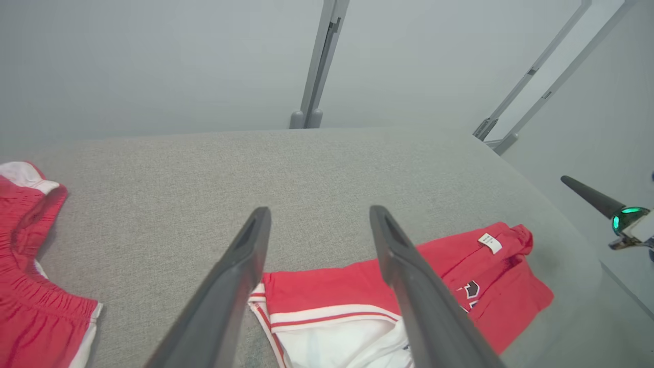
**Question:** I'm trying to figure out if the jersey @ (331,294) or point (477,251) is closer to the camera. Which?
**Answer:** the jersey @ (331,294)

**Question:** point (318,31) further from lens than point (93,164)
Reply YES or NO.
**Answer:** YES

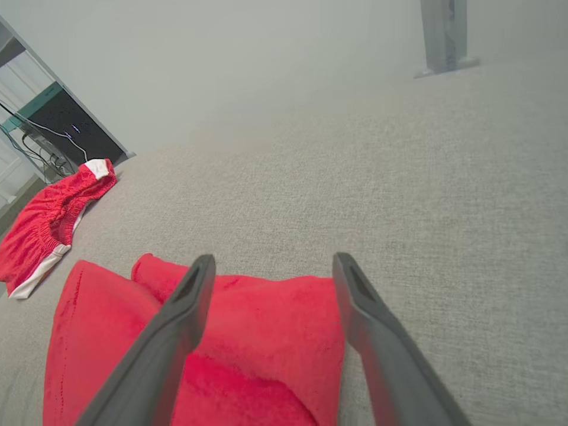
**Question:** I'm trying to figure out if the folded garment @ (247,331) or point (50,19) is closer to the camera. Which?
**Answer:** the folded garment @ (247,331)

**Question:** point (93,275) further from lens than point (247,333)
Reply YES or NO.
**Answer:** YES

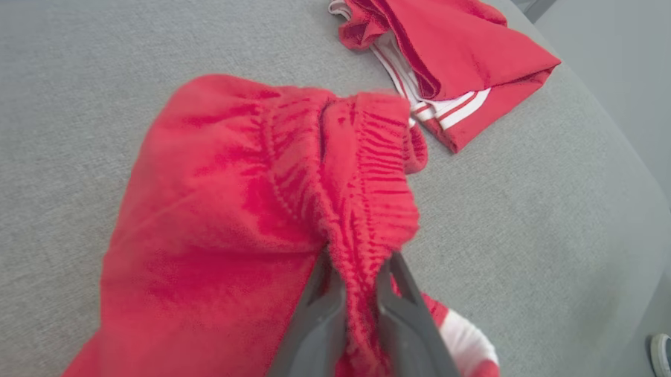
**Question:** I'm trying to figure out if point (426,236) or point (630,15) is closer to the camera. Which?
**Answer:** point (426,236)

**Question:** point (24,311) further from lens than point (534,53)
Reply YES or NO.
**Answer:** NO

